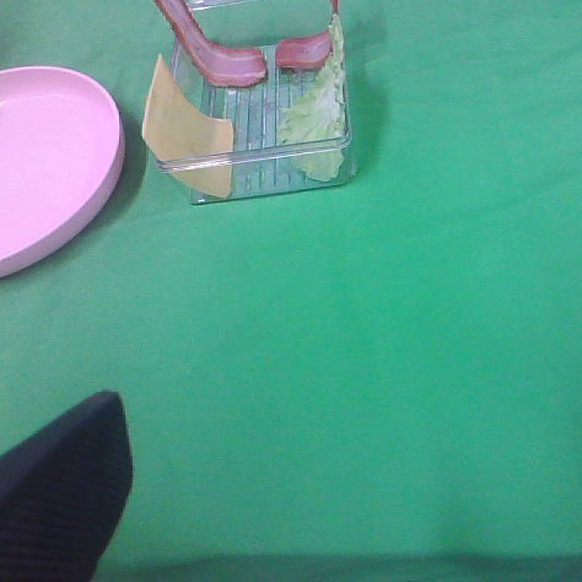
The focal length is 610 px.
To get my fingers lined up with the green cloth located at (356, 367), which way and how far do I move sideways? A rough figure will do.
7 mm to the right
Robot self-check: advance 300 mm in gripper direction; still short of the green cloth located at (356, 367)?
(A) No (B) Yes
(A) No
